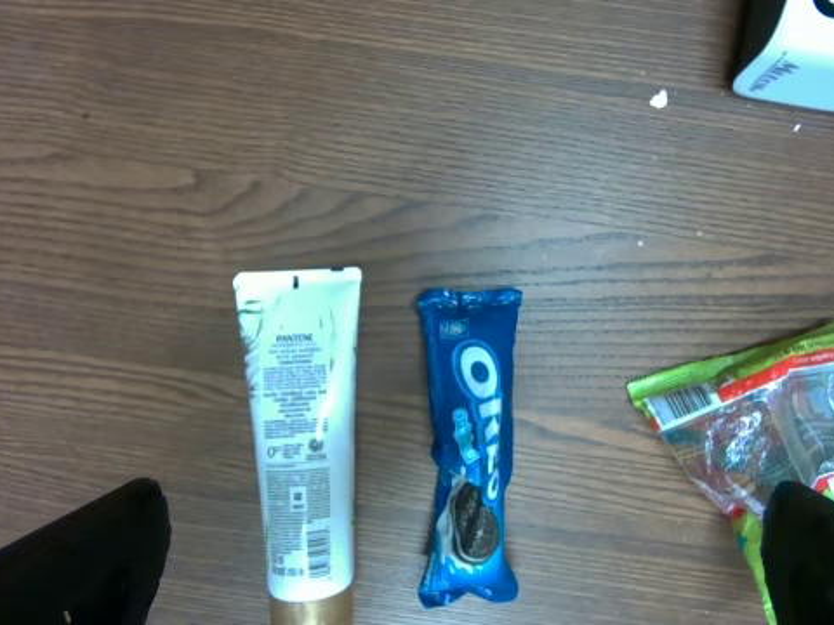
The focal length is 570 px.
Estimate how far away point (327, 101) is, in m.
0.344
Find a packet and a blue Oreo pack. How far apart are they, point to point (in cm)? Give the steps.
Packet: at (754, 414), depth ≈ 34.5 cm
Blue Oreo pack: at (468, 320), depth ≈ 32.8 cm
Difference across the image ≈ 18.6 cm
Depth difference = 34.5 - 32.8 = 1.7 cm
Total distance = sqrt(difference across the image^2 + depth difference^2) = sqrt(18.6^2 + 1.7^2) = 18.7 cm
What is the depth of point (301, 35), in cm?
34.2
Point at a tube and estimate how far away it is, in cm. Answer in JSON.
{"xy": [299, 304], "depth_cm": 33.8}
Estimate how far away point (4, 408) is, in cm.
35.0
